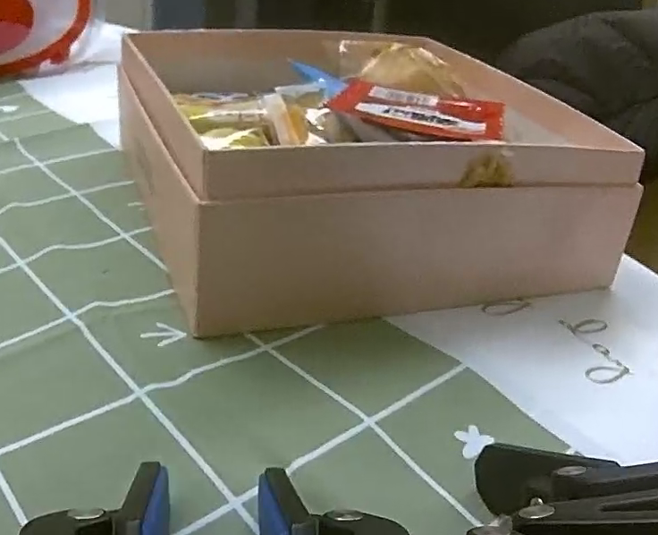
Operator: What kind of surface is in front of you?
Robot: A green and white patterned tablecloth
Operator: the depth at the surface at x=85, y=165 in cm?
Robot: 33.8 centimeters
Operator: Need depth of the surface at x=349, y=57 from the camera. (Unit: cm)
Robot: 38.0 centimeters
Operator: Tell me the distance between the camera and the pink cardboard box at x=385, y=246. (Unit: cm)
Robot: 23.2 centimeters
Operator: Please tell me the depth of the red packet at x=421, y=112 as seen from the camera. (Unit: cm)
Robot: 29.6 centimeters
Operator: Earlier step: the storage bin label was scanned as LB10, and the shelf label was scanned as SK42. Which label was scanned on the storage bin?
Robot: LB10
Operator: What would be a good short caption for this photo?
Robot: Open box of wrapped packets
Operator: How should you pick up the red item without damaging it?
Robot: Grip it gently by an edge and lift it straight up so the wrapper doesn't tear.
